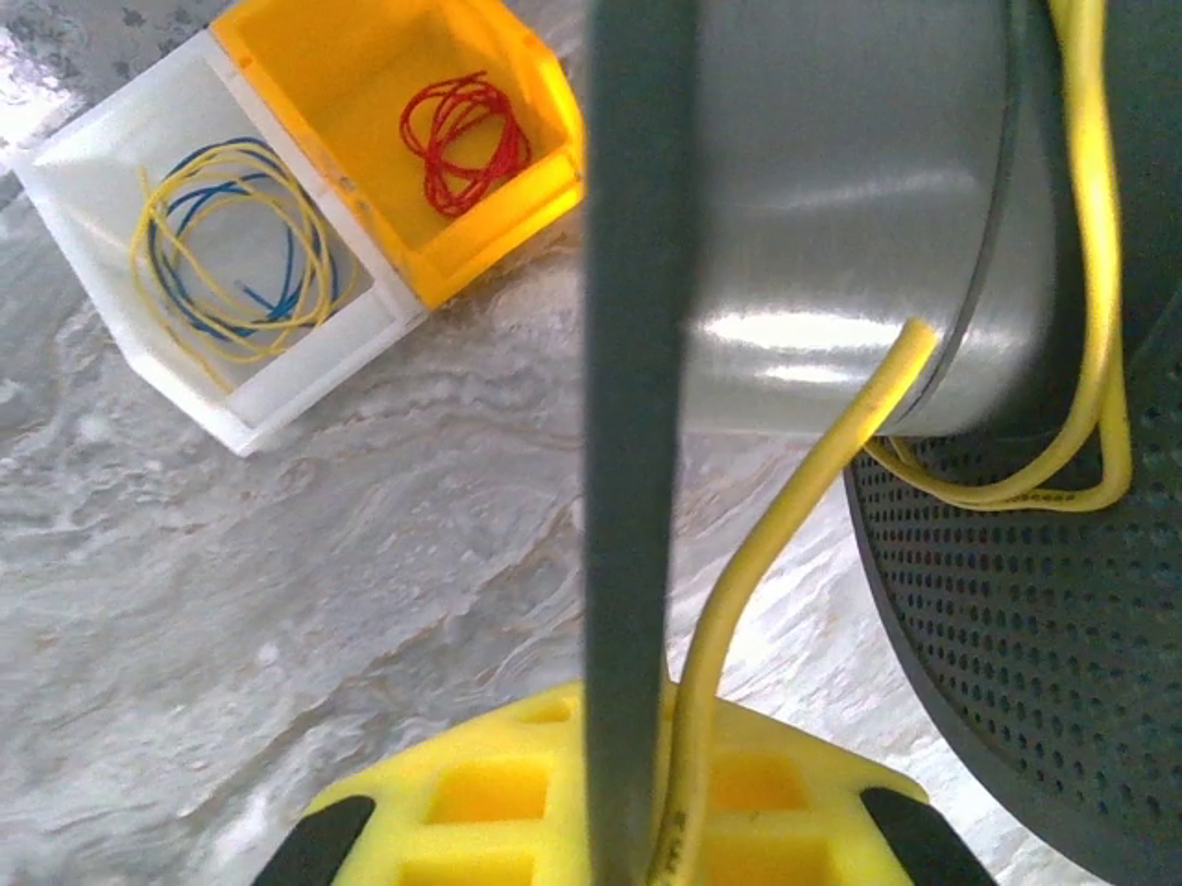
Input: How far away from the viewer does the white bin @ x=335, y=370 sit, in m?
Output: Relative to the camera, the white bin @ x=335, y=370 sits at a depth of 0.364 m.
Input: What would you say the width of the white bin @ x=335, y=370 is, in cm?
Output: The white bin @ x=335, y=370 is roughly 12.0 cm across.
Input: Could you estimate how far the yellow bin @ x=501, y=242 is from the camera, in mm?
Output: The yellow bin @ x=501, y=242 sits 374 mm from the camera.
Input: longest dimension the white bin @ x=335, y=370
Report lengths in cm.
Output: The maximum extent of the white bin @ x=335, y=370 is roughly 18.9 cm.
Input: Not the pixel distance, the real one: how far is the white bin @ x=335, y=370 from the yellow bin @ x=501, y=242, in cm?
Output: A string stretched from the white bin @ x=335, y=370 to the yellow bin @ x=501, y=242 would measure 10.6 cm.
